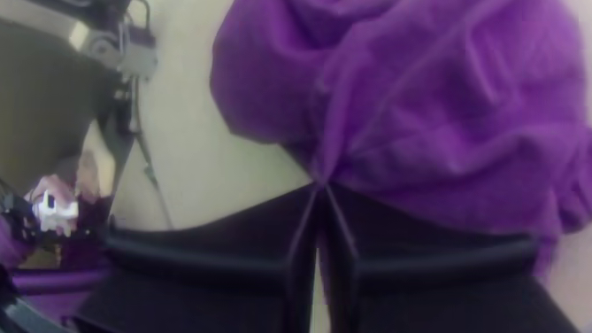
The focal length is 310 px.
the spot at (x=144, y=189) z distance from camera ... 46.6 centimetres
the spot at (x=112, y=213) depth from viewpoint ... 60.6 centimetres
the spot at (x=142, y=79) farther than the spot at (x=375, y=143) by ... 35.6 centimetres
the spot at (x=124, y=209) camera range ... 54.6 centimetres
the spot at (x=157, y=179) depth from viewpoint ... 43.2 centimetres
